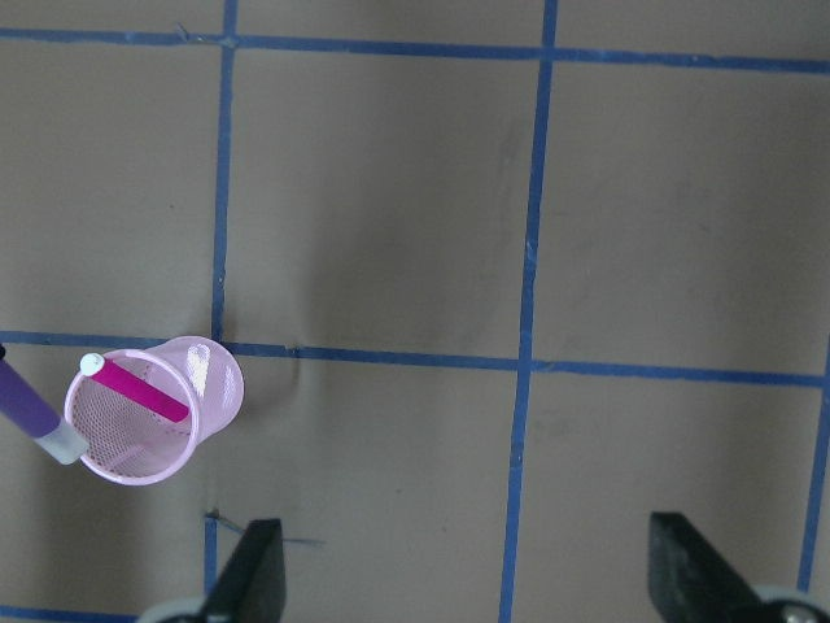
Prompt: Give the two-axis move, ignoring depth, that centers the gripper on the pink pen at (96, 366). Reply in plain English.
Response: To point right at the pink pen at (96, 366), I need to shift 20.9 cm left and 0.1 cm up.

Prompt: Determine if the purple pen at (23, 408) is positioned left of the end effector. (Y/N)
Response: Y

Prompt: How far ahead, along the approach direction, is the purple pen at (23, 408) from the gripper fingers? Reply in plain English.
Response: Counting only the direction the gripper points, the purple pen at (23, 408) is ahead of the jaw tips by 14.0 cm.

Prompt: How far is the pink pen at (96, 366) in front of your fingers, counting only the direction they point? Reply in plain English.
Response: The remaining forward travel before the fingers are even with the pink pen at (96, 366) is 21.0 cm.

